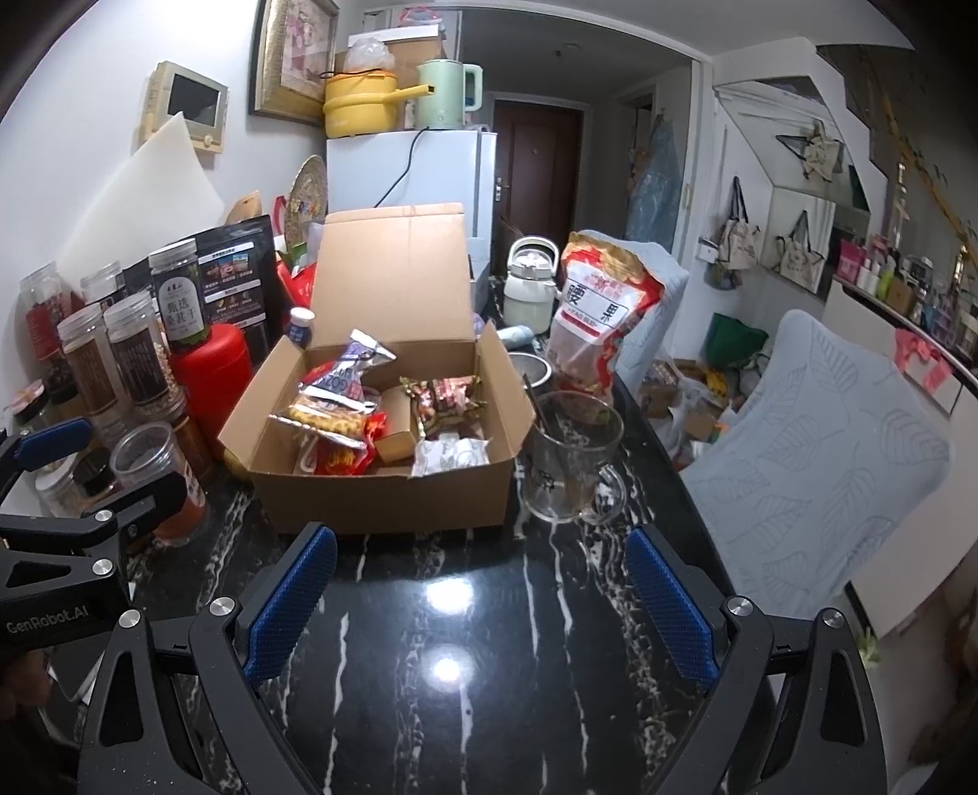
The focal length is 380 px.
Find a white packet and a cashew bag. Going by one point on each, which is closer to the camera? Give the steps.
White packet: pixel (449, 456), depth: about 36.4 cm
Cashew bag: pixel (596, 312), depth: about 44.4 cm
Compare the depths: 36.4 < 44.4
Closer: white packet
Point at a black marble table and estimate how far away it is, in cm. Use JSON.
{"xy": [452, 672], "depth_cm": 23.8}
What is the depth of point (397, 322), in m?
0.49
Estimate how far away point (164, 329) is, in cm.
30.5
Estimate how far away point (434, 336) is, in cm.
49.0
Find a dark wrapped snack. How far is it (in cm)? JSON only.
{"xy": [442, 398], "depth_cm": 42.8}
